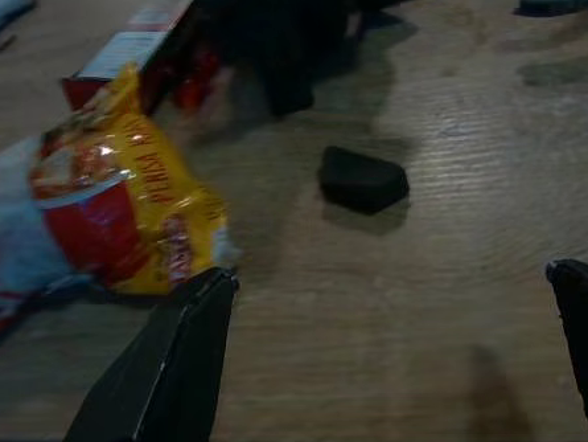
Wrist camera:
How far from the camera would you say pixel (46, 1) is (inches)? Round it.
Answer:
15 inches
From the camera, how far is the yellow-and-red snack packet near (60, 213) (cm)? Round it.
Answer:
17 centimetres
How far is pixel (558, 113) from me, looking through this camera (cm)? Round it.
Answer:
19 centimetres
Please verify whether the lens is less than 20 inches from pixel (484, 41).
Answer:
yes
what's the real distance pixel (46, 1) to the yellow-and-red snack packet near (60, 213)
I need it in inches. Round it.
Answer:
11 inches
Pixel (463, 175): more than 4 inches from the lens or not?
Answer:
yes
